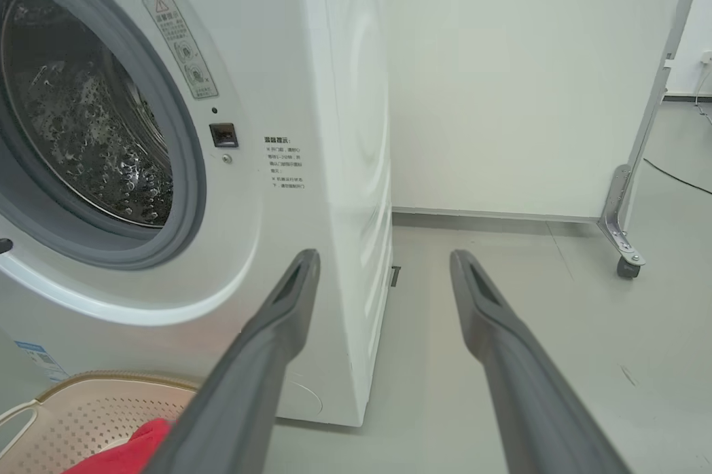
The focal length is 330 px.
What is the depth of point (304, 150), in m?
0.268
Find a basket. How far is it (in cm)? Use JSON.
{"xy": [92, 410], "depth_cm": 46.6}
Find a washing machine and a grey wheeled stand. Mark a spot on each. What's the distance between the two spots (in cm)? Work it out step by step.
Washing machine: at (164, 125), depth: about 28.7 cm
Grey wheeled stand: at (630, 265), depth: about 77.4 cm
Gap in the image plane: about 81.7 cm
Depth gap = 77.4 - 28.7 = 48.7 cm
Total distance = sqrt(gap in the image plane^2 + depth gap^2) = sqrt(81.7^2 + 48.7^2) = 95.1 cm
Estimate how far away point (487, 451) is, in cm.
48.4
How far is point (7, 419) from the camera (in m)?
0.381
